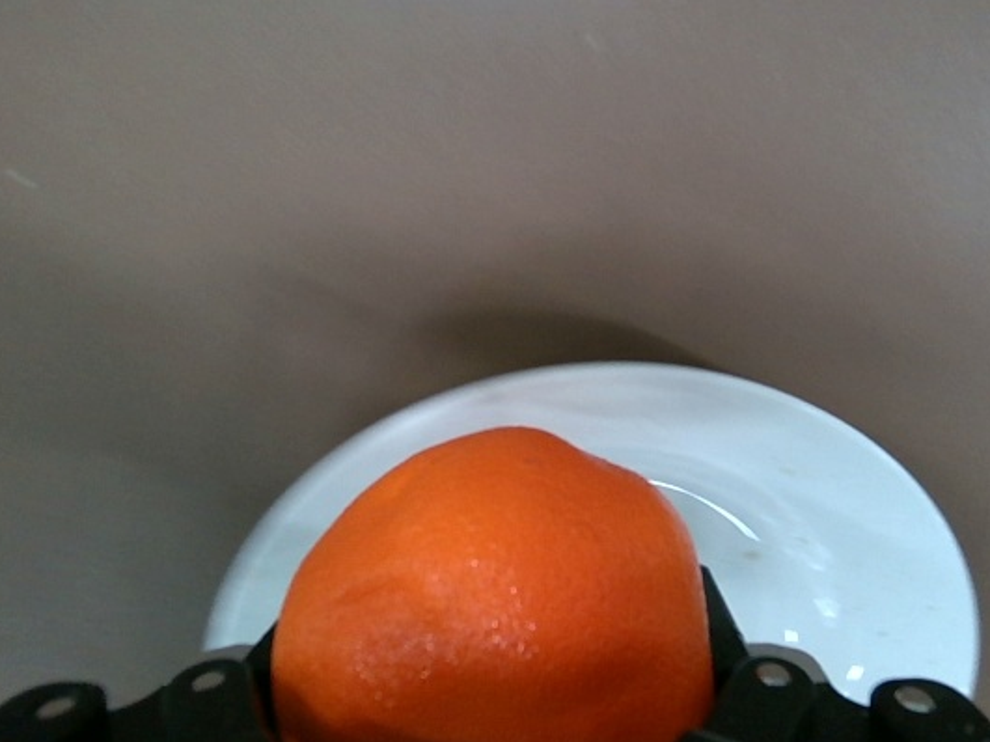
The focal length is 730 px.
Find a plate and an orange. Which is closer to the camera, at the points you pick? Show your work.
Plate: at (825, 545), depth ≈ 20.8 cm
Orange: at (502, 606), depth ≈ 9.8 cm
Comparison: 9.8 < 20.8
Closer to the camera: orange
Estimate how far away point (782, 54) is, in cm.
18.7
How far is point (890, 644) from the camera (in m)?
0.216
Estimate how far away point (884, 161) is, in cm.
19.7
